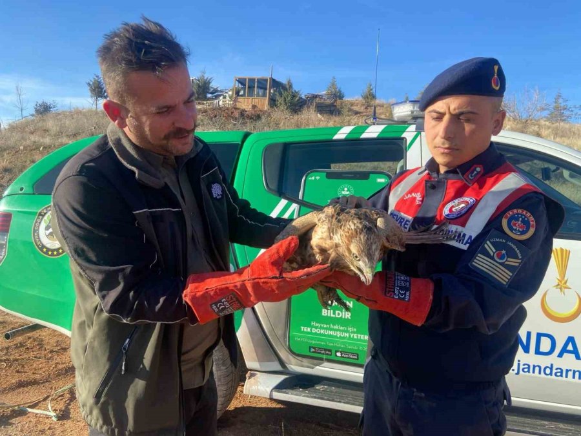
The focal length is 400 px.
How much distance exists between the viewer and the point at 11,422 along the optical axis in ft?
10.8

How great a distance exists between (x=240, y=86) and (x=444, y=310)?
109ft

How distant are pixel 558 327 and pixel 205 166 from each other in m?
2.45

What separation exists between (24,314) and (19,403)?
86 centimetres

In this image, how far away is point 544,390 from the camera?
267 cm

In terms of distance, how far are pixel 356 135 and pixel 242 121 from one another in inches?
676

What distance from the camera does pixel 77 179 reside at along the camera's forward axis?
5.50ft

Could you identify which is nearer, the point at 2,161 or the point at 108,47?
the point at 108,47

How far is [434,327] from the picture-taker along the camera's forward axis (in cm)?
165

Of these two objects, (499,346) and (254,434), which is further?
(254,434)

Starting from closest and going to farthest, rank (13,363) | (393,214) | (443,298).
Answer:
(443,298)
(393,214)
(13,363)

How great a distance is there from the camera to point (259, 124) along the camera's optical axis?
1925 cm

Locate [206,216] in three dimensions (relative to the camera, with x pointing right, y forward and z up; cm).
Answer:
(-43, 205, 1)

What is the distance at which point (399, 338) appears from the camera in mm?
1862

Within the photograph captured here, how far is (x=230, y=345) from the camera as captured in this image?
2320 mm

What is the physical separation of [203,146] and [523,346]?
2.45 m

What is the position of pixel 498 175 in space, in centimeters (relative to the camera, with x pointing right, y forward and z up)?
(92, 176, 19)

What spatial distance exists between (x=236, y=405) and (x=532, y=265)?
3062 millimetres

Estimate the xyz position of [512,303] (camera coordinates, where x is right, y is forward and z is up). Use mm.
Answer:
(855, 1529, -330)

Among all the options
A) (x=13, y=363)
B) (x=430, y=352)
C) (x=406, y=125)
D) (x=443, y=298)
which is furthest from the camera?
(x=13, y=363)

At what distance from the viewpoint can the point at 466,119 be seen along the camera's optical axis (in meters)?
1.76

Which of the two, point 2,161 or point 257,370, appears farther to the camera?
point 2,161

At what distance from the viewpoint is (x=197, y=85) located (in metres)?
32.5
